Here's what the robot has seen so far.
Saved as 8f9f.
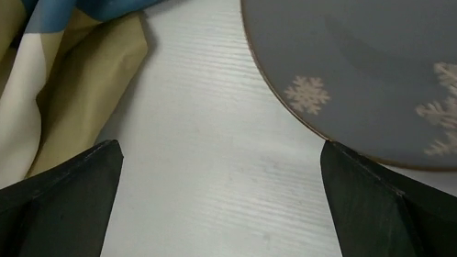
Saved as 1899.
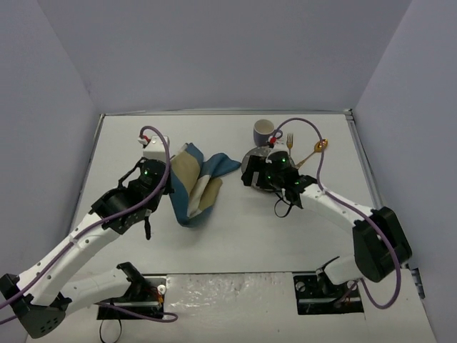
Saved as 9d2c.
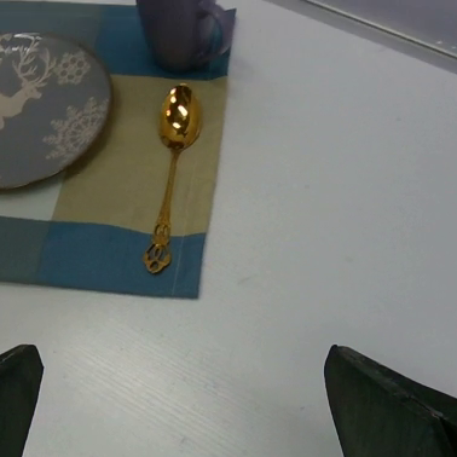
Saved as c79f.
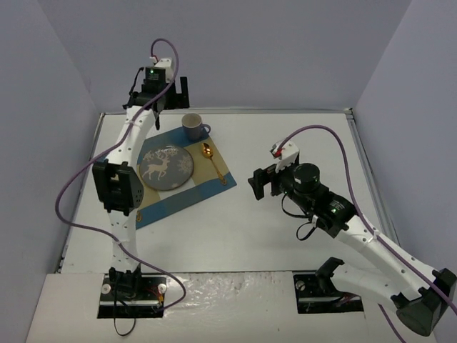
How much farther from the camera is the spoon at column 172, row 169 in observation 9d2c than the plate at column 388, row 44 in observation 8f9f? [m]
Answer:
0.255 m
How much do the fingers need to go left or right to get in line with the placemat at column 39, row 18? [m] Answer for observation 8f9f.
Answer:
0.123 m left
